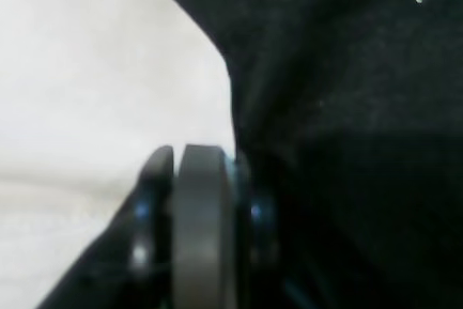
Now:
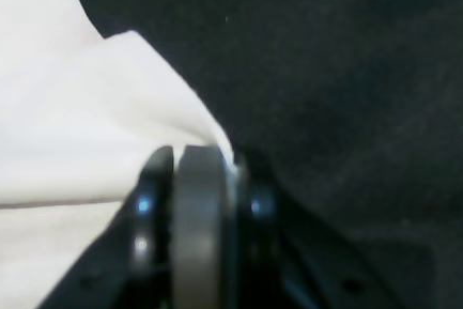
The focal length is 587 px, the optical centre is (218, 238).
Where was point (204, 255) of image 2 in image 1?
moved
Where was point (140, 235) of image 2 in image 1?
on the gripper
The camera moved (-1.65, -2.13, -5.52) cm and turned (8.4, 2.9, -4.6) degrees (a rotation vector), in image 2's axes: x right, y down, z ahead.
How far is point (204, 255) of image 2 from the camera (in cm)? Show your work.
Match in image 1: it moved, so can't triangulate
Depth ≈ 8.8 cm
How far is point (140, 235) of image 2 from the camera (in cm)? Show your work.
Match in image 1: it moves with the camera, so can't triangulate
Depth ≈ 9.2 cm
